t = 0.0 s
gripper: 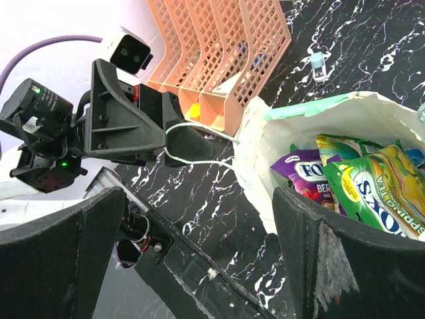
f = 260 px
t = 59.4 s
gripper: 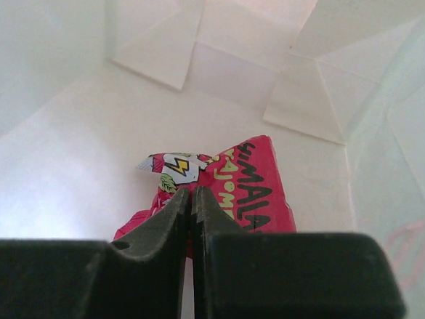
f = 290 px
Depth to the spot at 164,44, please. 243 mm.
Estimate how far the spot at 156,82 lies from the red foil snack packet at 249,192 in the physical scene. 127 mm.
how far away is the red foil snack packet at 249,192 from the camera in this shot 161 mm.
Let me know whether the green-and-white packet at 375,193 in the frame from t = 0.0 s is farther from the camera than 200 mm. Yes.
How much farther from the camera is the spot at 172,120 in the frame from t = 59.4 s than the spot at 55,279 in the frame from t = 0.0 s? 138 mm.
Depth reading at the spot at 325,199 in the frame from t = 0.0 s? 338 mm.
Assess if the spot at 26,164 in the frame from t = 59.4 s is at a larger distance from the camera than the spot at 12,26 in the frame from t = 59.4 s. No.
